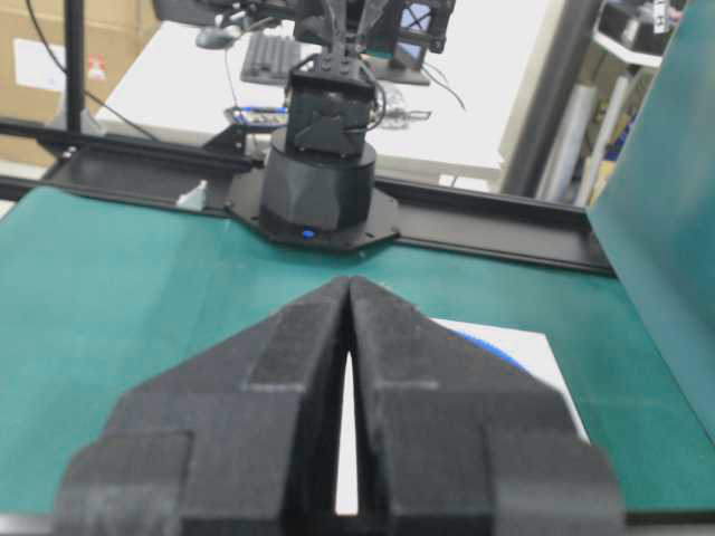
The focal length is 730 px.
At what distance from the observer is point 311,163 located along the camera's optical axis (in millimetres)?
774

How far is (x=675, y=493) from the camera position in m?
0.556

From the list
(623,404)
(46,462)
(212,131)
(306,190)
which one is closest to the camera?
(46,462)

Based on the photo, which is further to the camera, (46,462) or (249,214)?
(249,214)

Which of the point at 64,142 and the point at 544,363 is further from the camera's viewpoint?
the point at 64,142

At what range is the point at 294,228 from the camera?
0.812m

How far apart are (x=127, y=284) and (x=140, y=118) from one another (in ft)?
1.558

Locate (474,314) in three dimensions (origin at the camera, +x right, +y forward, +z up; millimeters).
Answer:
(123, 738, -36)

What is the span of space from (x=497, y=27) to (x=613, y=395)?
245.2 cm

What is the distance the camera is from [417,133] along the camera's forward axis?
127.0 centimetres

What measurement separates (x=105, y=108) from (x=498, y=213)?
602 mm

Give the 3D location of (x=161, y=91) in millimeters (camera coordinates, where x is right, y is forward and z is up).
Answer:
(-318, 1205, 312)

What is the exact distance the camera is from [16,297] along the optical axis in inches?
25.16

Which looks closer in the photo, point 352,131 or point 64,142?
point 352,131

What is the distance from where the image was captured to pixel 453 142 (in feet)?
4.135

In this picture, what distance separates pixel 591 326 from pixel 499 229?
21.8 centimetres

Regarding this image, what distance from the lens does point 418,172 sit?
1177 millimetres

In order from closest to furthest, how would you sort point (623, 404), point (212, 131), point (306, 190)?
point (623, 404) < point (306, 190) < point (212, 131)

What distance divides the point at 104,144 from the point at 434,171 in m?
0.510

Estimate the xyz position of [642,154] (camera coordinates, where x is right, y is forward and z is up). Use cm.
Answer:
(34.5, 86.5, 14.8)

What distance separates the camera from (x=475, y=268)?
2.704 ft

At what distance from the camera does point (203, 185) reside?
0.871 m

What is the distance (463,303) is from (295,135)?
0.248 meters
